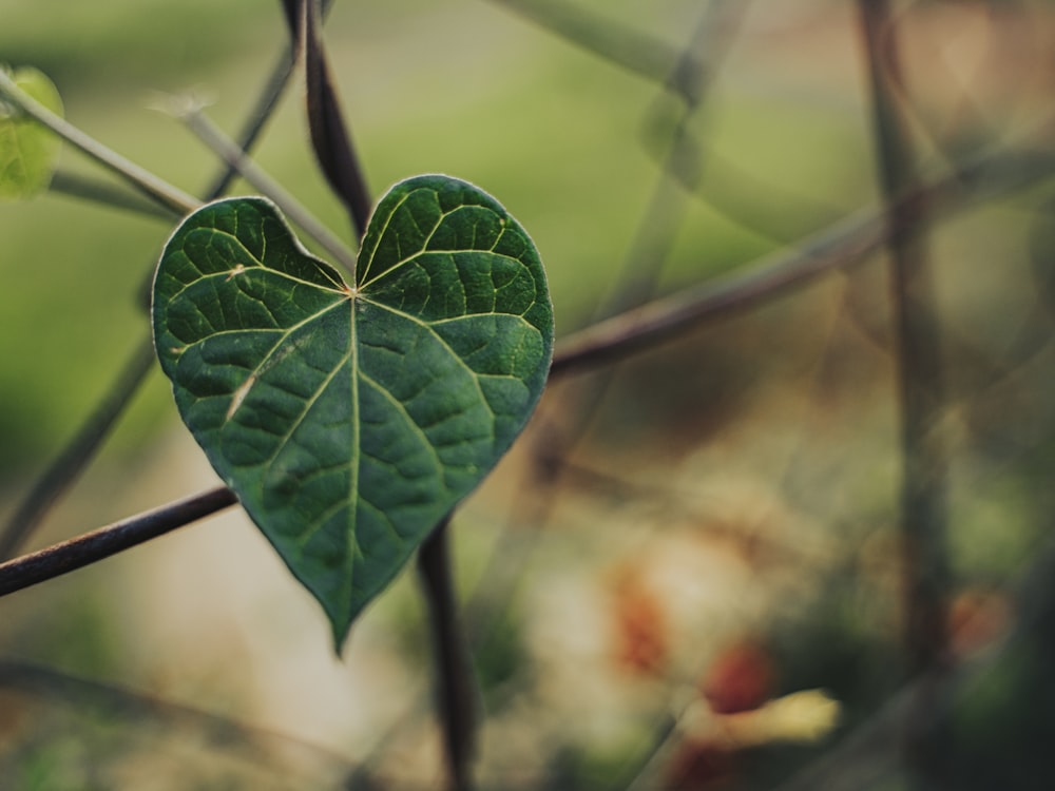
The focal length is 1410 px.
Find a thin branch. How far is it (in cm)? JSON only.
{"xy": [262, 180], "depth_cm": 23.9}
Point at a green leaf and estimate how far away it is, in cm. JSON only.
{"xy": [356, 372], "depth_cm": 19.0}
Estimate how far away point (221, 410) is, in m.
0.187
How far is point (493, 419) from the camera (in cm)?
18.6
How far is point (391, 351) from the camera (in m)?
0.192
